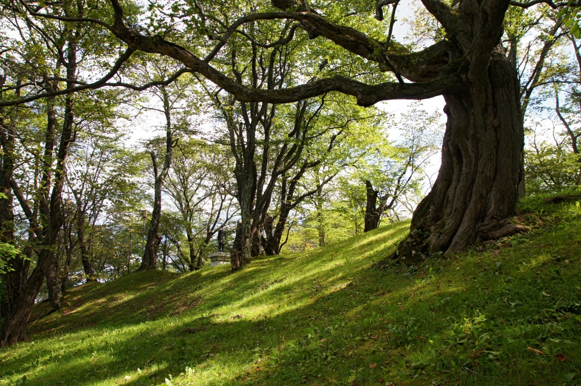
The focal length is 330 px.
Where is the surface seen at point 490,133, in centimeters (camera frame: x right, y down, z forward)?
(391, -117, 645)

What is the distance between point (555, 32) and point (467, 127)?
10.8 m

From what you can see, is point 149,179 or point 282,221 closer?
point 282,221

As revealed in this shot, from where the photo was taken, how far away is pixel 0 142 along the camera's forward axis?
881 centimetres

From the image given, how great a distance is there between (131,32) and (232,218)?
2486cm

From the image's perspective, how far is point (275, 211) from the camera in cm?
2259

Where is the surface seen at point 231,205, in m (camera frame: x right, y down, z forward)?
(-5.27, 1.12, 29.44)

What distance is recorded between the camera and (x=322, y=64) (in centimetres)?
1559

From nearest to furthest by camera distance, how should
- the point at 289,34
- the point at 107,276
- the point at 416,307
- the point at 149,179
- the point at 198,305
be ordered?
the point at 416,307, the point at 289,34, the point at 198,305, the point at 149,179, the point at 107,276

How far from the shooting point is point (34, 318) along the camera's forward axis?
47.6 ft

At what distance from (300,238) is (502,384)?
90.3ft

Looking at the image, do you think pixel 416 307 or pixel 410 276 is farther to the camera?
pixel 410 276

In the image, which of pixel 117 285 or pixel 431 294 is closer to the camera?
pixel 431 294

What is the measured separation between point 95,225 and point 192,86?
970 cm

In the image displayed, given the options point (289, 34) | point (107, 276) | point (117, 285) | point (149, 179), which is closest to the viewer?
point (289, 34)

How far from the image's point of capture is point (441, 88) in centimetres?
644

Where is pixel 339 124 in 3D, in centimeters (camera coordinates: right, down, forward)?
(248, -347, 1659)

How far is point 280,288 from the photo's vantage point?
29.5 ft

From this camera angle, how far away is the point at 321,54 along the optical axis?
13836 millimetres

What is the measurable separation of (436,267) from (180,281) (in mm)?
12958

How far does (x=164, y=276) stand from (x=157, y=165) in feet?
34.3

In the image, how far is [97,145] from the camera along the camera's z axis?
15500 mm

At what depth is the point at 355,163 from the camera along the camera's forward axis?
20953 millimetres
